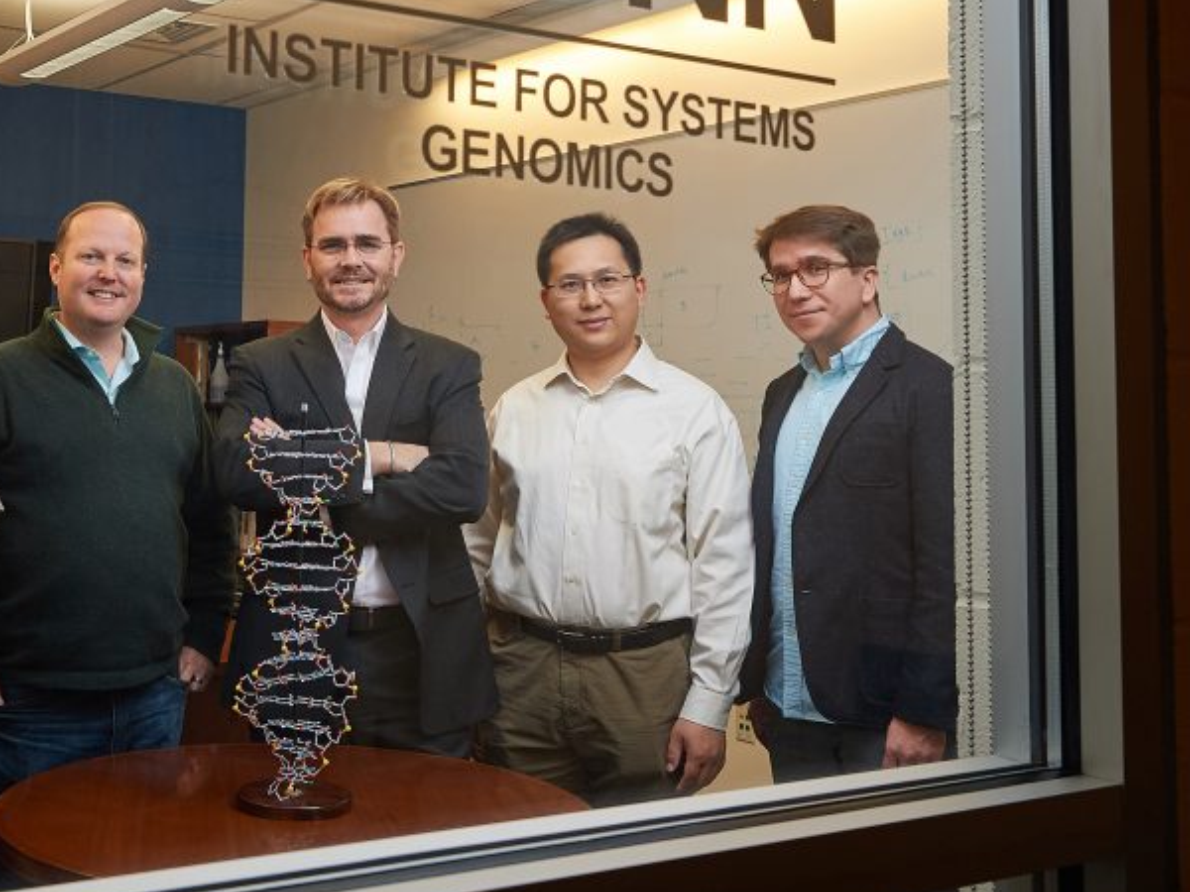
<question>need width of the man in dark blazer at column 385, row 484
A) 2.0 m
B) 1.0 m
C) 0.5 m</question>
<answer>C) 0.5 m</answer>
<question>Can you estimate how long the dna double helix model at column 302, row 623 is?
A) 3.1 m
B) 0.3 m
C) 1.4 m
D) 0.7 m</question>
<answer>D) 0.7 m</answer>
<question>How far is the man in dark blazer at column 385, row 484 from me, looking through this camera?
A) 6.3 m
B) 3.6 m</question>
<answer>B) 3.6 m</answer>
